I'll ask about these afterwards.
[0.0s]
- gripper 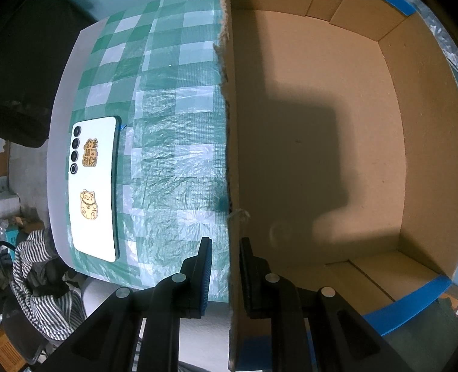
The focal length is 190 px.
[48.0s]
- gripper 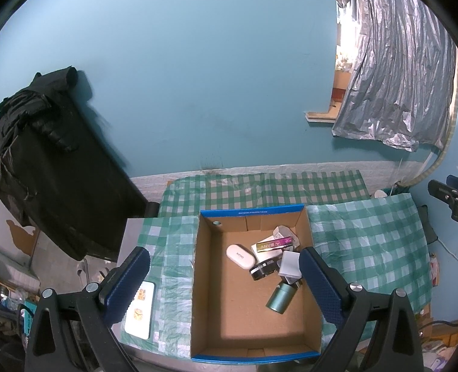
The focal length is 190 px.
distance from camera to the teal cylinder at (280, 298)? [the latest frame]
32.1 cm

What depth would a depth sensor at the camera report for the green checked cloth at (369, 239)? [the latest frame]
38.6 cm

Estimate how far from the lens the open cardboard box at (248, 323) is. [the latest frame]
32.5 cm

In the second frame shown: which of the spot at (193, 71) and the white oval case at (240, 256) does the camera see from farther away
the spot at (193, 71)

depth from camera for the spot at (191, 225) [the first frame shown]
16.8 cm

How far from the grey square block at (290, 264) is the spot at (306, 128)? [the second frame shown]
63.2 cm

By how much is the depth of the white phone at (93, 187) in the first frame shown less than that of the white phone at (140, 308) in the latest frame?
19.5 cm

